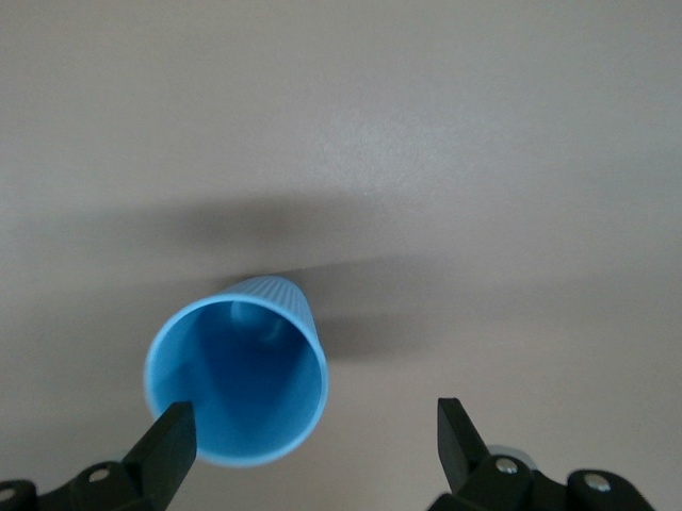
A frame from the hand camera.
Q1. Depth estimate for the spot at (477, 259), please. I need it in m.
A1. The spot at (477, 259) sits about 0.291 m away.

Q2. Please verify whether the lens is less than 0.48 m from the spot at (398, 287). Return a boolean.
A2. true

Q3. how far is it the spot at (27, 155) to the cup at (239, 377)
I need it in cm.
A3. ~20.2 cm

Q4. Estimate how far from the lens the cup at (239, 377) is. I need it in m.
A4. It's roughly 0.254 m from the lens.

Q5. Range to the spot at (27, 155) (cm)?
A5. Approximately 26.9 cm.

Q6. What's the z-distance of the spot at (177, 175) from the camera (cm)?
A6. It's 27.5 cm away.

